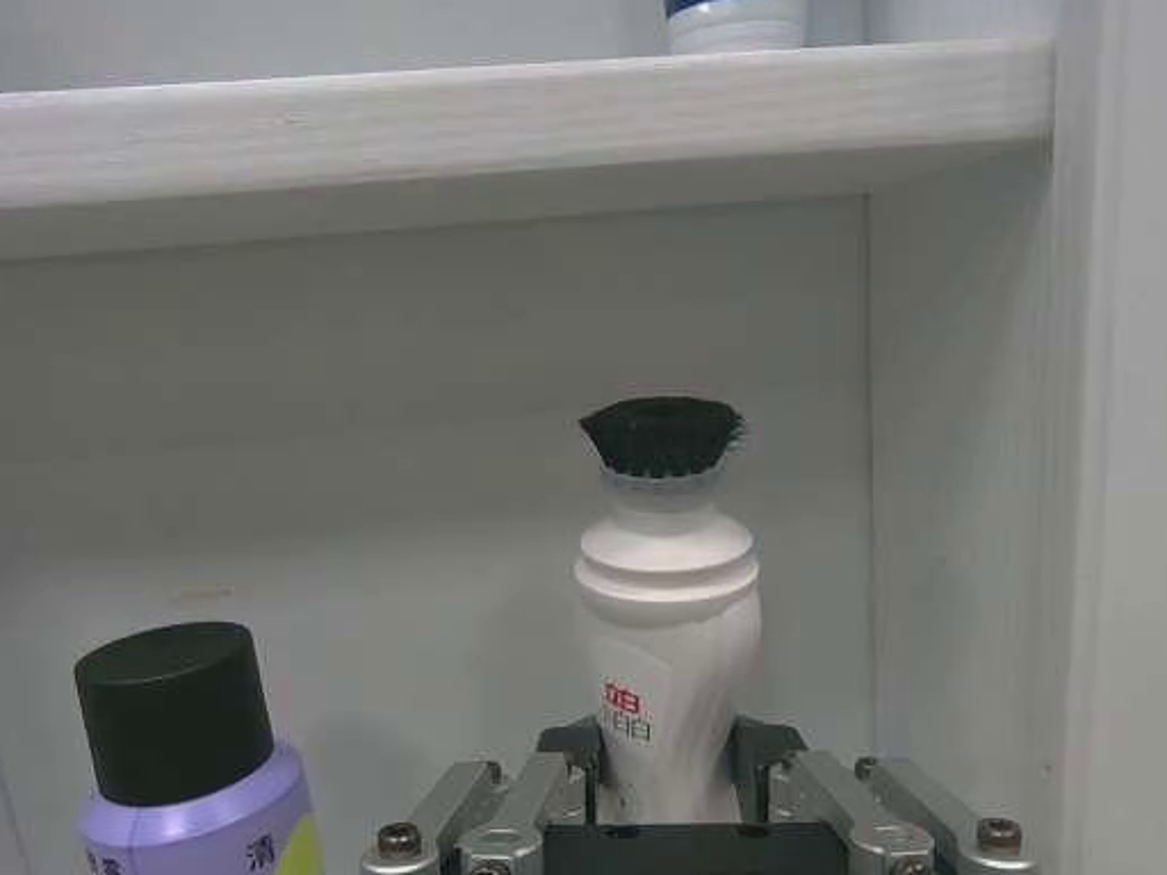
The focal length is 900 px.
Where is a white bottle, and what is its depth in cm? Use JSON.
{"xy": [716, 17], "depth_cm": 21.3}
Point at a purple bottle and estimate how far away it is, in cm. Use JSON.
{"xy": [203, 860], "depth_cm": 17.0}
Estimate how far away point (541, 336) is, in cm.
24.5
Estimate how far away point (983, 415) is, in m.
0.194
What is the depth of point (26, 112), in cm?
14.1
